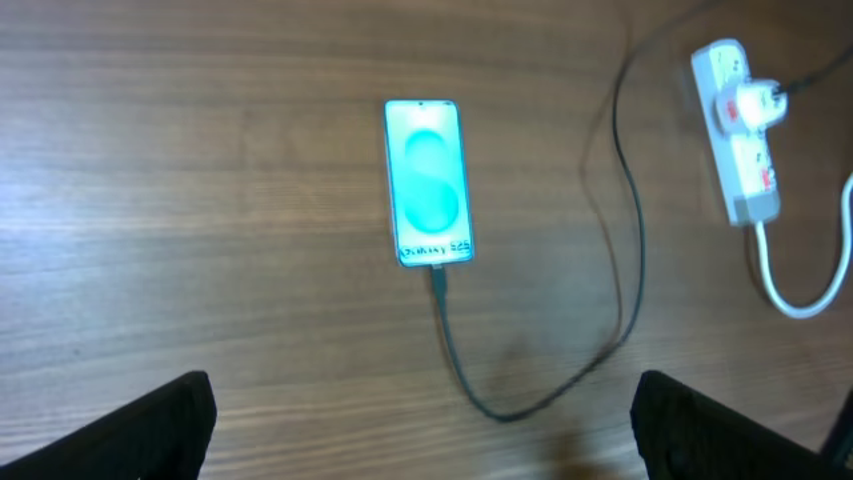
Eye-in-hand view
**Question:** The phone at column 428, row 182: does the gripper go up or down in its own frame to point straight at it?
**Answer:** Down.

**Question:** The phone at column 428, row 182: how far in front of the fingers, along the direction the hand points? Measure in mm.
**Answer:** 297 mm.

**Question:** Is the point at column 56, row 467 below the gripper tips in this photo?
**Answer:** Yes.

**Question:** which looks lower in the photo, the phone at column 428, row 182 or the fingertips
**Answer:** The fingertips.

